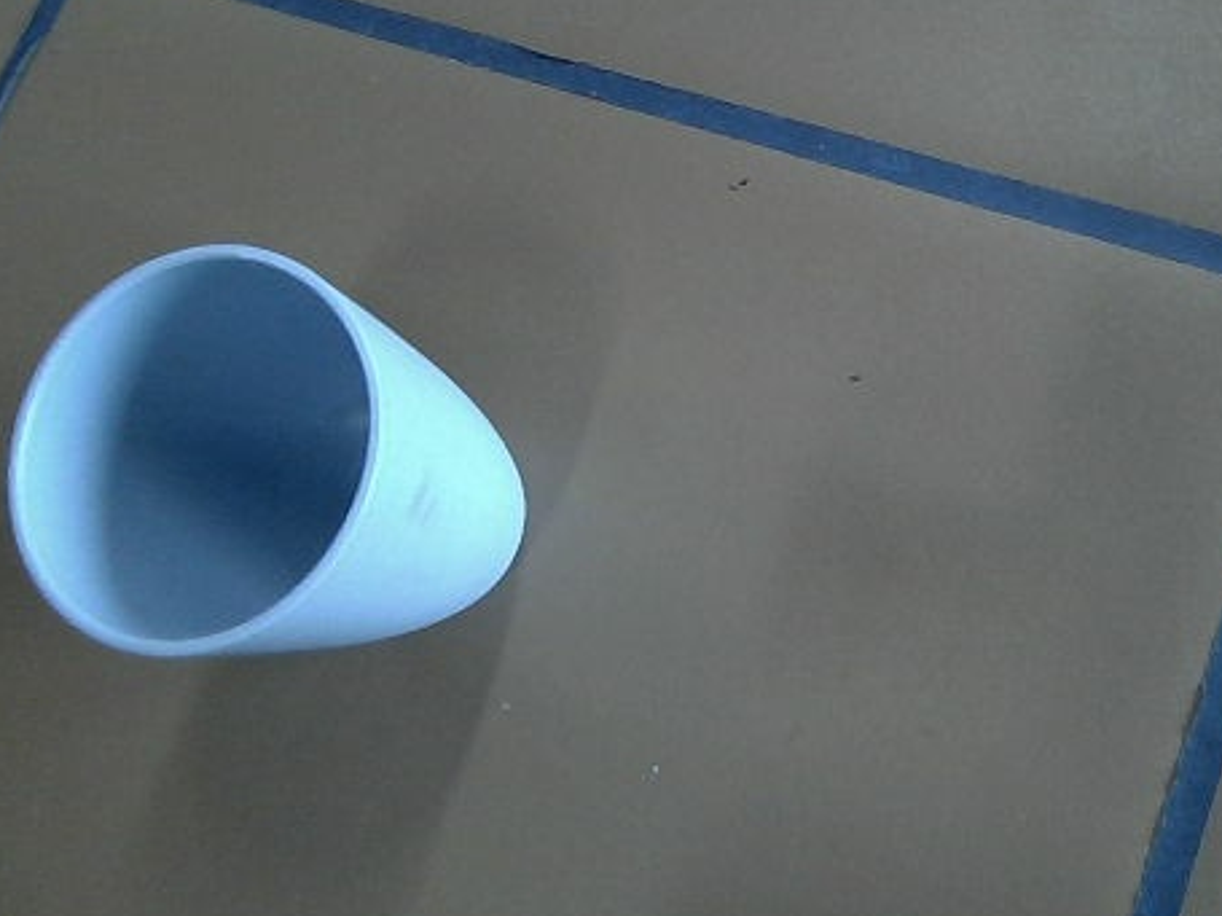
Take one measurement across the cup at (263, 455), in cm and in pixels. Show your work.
Real size ~ 7.7 cm
Opposite edges: (248, 248), (279, 650)
Size in pixels = sqrt((279 - 248)**2 + (650 - 248)**2) = 403 px
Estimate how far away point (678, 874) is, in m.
0.303
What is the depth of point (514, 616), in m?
0.325
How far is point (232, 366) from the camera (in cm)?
28.0
